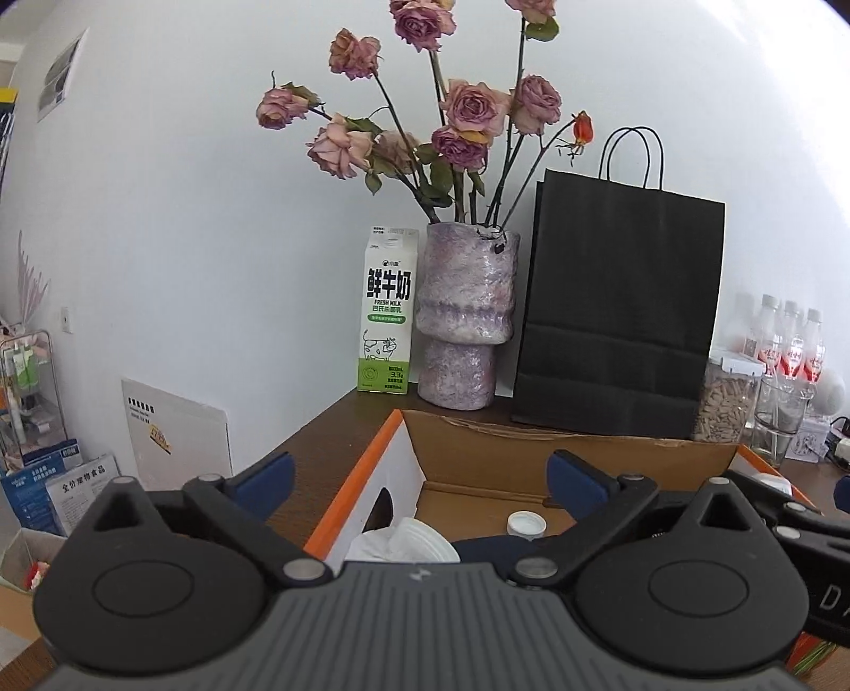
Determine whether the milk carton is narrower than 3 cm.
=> no
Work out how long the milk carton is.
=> 23.2 cm
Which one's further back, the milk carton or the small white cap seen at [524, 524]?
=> the milk carton
